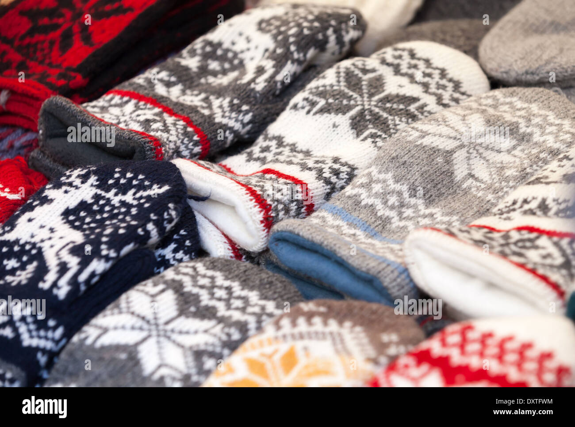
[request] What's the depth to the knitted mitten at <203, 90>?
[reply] 20.2in
